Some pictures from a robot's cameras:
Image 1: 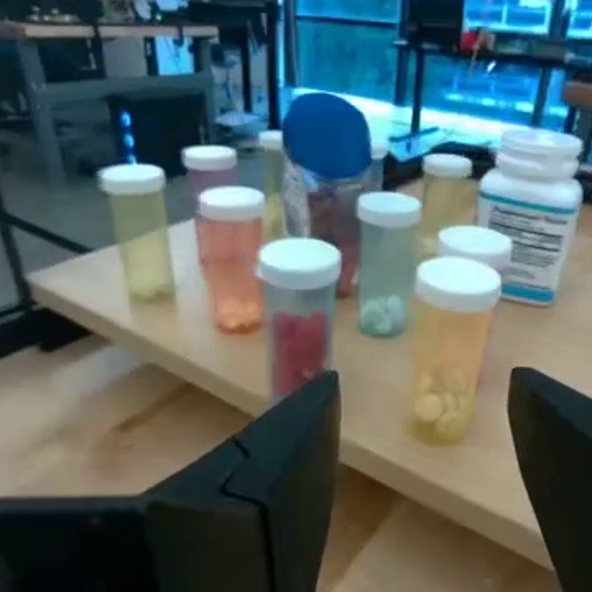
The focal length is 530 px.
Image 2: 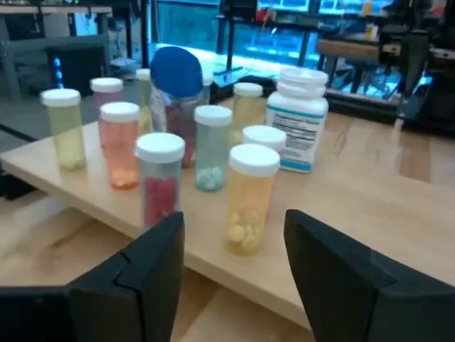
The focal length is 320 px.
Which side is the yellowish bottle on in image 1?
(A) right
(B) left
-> B
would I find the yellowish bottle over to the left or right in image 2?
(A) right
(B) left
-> B
